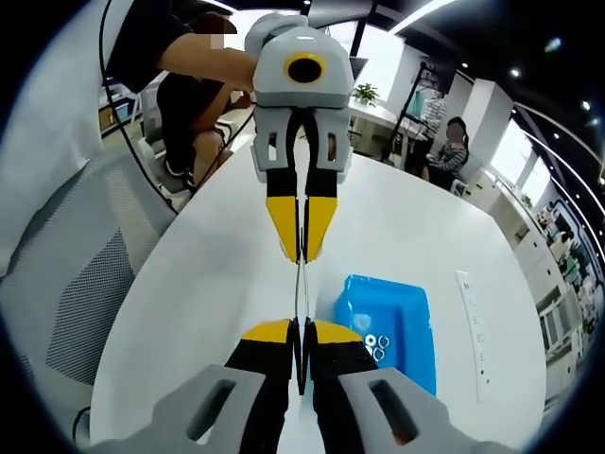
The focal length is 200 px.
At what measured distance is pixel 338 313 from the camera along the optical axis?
0.22 metres

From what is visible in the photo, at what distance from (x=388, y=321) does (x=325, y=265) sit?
0.410ft

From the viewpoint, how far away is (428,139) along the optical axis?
1.73 m

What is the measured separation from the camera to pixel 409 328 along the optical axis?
222 millimetres

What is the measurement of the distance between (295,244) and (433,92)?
1.87 meters

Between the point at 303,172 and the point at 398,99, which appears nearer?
the point at 303,172

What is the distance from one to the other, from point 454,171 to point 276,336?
2.21m

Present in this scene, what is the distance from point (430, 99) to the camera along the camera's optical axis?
115.7 centimetres

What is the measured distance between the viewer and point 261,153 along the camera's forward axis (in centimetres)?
14.0

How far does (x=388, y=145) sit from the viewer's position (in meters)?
1.86

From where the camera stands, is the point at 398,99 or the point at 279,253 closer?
the point at 279,253

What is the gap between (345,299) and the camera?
210 millimetres

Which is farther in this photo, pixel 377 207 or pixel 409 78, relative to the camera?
pixel 409 78

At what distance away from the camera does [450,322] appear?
252mm

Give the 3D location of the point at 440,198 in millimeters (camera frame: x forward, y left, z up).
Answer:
(593, -499, 119)

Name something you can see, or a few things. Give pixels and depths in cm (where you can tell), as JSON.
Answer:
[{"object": "container", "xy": [402, 306], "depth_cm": 24.9}, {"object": "tweezers", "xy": [300, 288]}]

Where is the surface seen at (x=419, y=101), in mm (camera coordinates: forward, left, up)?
(1229, -993, 1107)

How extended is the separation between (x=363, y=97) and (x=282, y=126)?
3034mm
